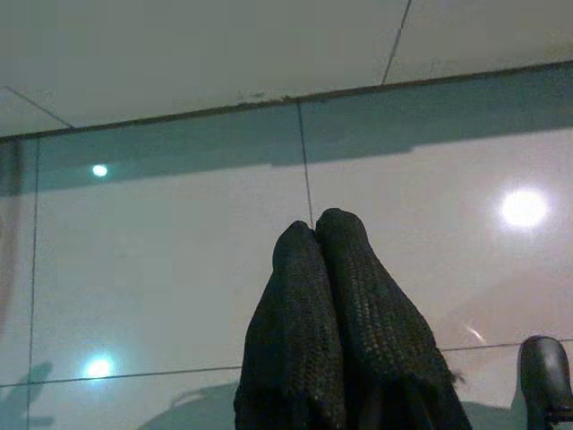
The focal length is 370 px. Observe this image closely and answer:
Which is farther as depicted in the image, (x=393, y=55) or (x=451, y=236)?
(x=451, y=236)

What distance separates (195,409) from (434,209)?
1.845 feet

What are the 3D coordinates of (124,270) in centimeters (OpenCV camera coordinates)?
(-32.0, 10.9, 70.6)

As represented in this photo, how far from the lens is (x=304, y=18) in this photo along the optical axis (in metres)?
0.462

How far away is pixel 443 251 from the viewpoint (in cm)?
65.3

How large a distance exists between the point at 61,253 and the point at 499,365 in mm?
838

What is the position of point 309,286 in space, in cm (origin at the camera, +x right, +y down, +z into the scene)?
(0.4, 1.3, 6.7)

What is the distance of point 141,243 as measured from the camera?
71.2 cm

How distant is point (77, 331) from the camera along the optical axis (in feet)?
2.285

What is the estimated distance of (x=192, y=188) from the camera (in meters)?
0.718

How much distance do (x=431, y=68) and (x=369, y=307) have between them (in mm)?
629

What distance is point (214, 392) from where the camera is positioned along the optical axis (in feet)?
2.126

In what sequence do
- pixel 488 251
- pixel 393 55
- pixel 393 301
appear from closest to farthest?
pixel 393 301, pixel 393 55, pixel 488 251

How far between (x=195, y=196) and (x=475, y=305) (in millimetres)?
549

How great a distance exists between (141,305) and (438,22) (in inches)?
26.57

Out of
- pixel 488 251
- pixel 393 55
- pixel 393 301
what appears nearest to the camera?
pixel 393 301

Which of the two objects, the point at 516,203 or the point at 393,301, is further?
the point at 516,203

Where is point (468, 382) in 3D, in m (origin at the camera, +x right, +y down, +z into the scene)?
(0.302, 0.285, 0.611)

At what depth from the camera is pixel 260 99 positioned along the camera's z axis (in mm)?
638

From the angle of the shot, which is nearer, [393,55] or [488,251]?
[393,55]

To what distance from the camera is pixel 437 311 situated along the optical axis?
2.085ft

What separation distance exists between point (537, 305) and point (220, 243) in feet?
1.868

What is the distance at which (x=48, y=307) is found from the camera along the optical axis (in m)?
0.712
